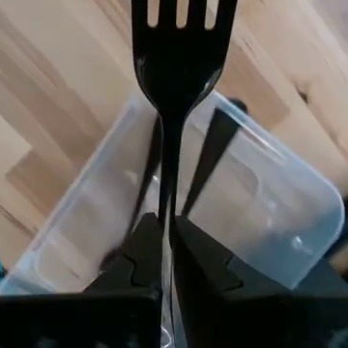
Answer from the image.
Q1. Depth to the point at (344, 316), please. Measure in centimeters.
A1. 3.8 cm

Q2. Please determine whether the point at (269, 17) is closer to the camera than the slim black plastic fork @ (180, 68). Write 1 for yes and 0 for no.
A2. 0

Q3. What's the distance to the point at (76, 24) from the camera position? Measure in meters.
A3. 0.215 m

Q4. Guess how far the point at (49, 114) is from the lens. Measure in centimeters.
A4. 22.4 cm

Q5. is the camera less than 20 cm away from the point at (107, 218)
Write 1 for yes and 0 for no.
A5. 0

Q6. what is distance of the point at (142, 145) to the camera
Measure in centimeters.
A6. 23.9 cm

